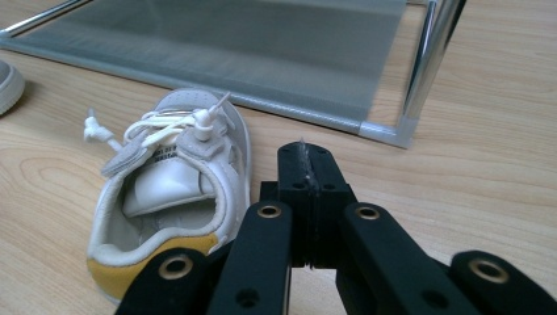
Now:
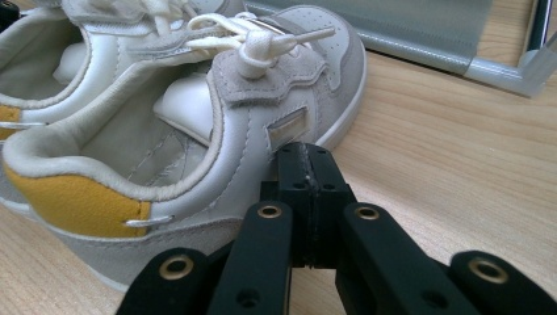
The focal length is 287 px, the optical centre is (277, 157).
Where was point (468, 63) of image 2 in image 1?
[359, 126]
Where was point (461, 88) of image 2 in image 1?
[357, 145]
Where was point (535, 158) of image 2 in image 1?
[408, 197]
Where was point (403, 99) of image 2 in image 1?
hidden
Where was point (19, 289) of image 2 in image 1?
out of view
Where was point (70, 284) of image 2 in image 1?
out of view
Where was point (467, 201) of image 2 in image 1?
hidden
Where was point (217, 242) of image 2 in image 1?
hidden
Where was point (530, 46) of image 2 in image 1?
[404, 109]
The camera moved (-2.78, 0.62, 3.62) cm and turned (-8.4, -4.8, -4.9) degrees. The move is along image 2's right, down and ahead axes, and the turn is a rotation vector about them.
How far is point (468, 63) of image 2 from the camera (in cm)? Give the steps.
In image 1: (359, 126)
Lens distortion: small
With the camera's turn undone = (359, 126) rotated by (8.4, 4.8, 4.9) degrees = (393, 90)
Disparity in x = 393 - 468 = -75 px
Pixels from centre = 393 - 277 = 116 px
Depth = (focal length · move right - pixels from centre · move ahead) / disparity = (287 · (-2.78) - 116 · 3.62) / (-75) = (-797.86 - 419.92) / (-75) = -1217.78 / (-75) = 16.2 cm
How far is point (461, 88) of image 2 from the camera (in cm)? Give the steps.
In image 1: (357, 145)
Lens distortion: small
With the camera's turn undone = (357, 145) rotated by (8.4, 4.8, 4.9) degrees = (388, 110)
Disparity in x = 388 - 461 = -73 px
Pixels from centre = 388 - 277 = 111 px
Depth = (focal length · move right - pixels from centre · move ahead) / disparity = (287 · (-2.78) - 111 · 3.62) / (-73) = (-797.86 - 401.82) / (-73) = -1199.68 / (-73) = 16.4 cm
